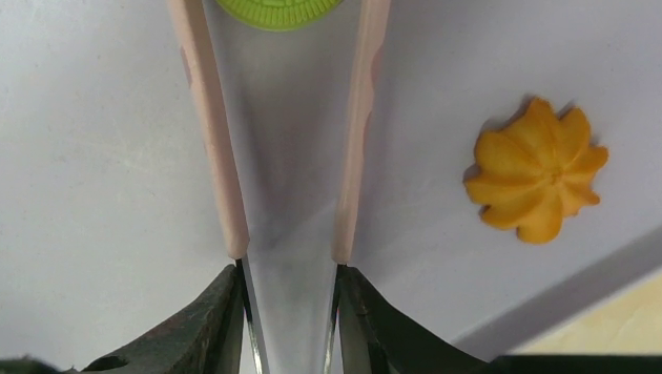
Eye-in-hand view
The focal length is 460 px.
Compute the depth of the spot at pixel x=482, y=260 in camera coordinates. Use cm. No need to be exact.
16 centimetres
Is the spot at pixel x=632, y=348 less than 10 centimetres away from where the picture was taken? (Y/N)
N
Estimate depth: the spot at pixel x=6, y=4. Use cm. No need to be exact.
13 centimetres
